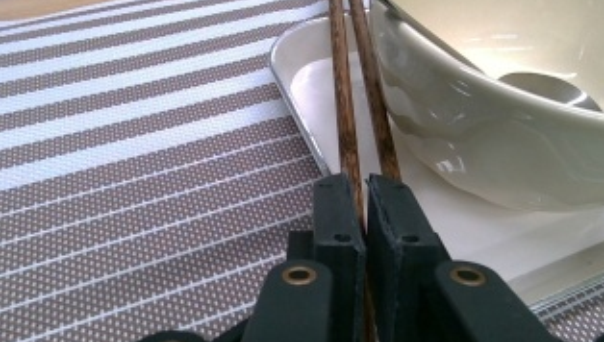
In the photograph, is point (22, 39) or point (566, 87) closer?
point (566, 87)

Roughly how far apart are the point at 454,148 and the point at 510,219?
0.049 meters

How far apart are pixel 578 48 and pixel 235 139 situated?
0.475ft

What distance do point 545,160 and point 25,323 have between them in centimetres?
15.4

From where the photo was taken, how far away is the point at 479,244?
13.9cm

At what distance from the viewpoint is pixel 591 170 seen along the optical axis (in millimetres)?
99

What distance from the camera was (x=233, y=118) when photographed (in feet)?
0.598

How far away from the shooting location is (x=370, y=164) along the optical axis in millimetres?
164

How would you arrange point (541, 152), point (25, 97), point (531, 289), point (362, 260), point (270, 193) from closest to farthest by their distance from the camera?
point (362, 260), point (541, 152), point (531, 289), point (270, 193), point (25, 97)

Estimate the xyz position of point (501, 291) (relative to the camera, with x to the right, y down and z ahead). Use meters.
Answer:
(0.030, 0.018, 0.062)

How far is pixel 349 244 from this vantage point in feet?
0.244

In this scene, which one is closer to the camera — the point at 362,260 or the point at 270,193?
the point at 362,260

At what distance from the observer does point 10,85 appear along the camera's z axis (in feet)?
0.648

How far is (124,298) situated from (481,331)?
112mm

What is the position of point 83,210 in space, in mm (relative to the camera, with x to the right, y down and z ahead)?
(-79, 14, 152)

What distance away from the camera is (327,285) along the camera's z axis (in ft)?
0.214

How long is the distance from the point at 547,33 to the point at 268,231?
140 mm

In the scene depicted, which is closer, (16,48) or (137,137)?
(137,137)

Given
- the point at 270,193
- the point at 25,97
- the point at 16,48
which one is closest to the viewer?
the point at 270,193

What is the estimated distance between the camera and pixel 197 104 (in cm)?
18.8

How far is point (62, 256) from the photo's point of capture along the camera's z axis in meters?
0.140

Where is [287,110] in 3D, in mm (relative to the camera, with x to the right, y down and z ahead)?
(-6, -27, 186)

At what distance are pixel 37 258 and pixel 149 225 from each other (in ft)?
0.121
